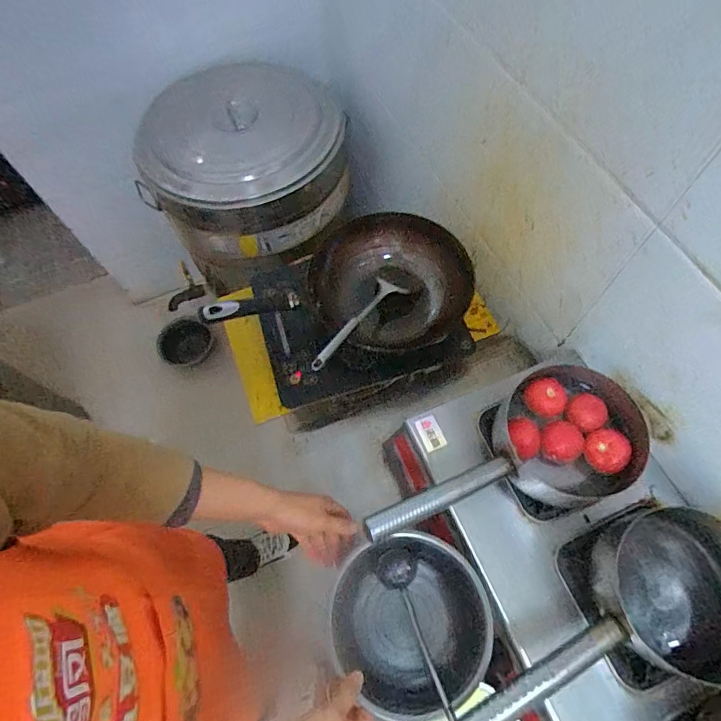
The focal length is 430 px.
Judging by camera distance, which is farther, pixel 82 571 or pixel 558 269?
pixel 558 269

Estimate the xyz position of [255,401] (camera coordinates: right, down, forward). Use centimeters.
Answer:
(-19.0, 7.4, 78.5)

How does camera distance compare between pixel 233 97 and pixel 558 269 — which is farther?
pixel 233 97

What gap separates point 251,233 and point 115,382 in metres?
0.951

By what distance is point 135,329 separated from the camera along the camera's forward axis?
1.596m

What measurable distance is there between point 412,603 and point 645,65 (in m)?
0.727

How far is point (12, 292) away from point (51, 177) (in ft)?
2.370

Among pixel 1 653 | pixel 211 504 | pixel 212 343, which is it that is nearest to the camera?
pixel 1 653

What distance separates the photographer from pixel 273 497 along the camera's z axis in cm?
56.3

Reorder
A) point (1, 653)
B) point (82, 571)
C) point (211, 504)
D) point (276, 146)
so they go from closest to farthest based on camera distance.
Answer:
point (1, 653)
point (82, 571)
point (211, 504)
point (276, 146)

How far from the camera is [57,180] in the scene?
1.228 m

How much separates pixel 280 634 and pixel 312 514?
954mm

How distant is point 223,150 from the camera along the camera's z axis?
110.6cm

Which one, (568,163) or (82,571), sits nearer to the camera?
(82,571)

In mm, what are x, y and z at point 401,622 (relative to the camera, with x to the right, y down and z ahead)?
(56, 362, 599)

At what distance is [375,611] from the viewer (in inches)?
24.02

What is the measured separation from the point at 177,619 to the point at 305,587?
0.919 meters

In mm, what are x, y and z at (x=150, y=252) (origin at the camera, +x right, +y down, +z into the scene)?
(-673, -345, 1390)

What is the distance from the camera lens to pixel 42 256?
183.6 centimetres

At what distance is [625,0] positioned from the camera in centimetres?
47.6

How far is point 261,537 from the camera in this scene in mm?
1325

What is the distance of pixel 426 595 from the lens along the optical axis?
0.607 meters

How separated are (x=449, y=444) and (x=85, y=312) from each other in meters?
1.586
